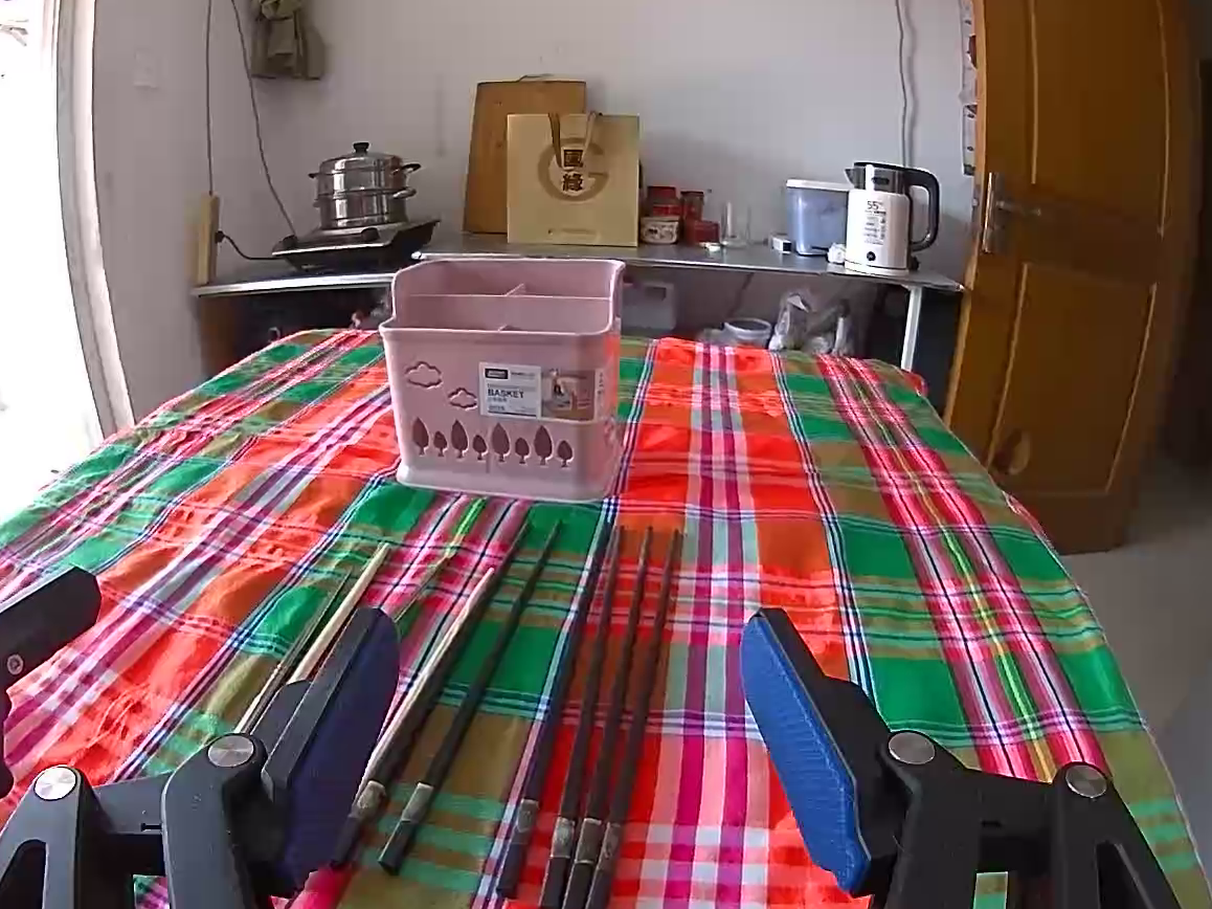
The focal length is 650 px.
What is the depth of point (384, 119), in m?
1.665
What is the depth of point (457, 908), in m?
0.171
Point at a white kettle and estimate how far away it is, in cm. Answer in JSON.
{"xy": [880, 206], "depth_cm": 114.5}
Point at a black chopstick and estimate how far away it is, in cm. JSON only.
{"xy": [426, 788], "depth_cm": 21.5}
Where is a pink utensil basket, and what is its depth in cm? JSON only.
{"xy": [502, 353], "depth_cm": 38.2}
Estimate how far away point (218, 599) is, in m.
0.312
